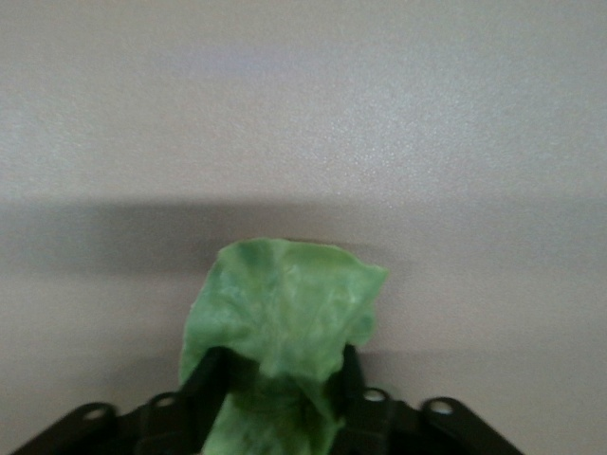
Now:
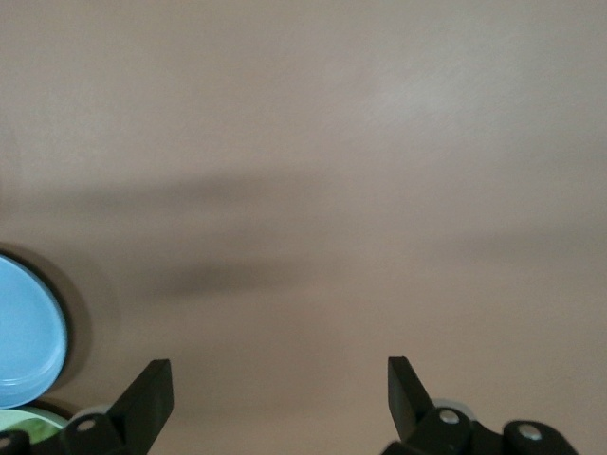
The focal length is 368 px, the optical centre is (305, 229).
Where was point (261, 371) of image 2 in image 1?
out of view
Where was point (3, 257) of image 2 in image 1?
out of view
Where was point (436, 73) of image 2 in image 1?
out of view
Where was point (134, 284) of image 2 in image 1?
out of view
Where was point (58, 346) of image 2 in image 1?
out of view
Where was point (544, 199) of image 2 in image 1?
[518, 221]
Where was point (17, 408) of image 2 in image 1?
out of view
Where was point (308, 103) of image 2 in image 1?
out of view
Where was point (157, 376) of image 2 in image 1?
on the gripper
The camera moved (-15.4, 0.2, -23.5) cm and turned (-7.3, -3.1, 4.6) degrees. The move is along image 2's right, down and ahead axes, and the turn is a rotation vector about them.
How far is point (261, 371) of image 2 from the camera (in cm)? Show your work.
In image 1: out of view, so can't triangulate
Depth ≈ 43.7 cm
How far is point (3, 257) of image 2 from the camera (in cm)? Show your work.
In image 1: out of view, so can't triangulate
Depth ≈ 39.7 cm
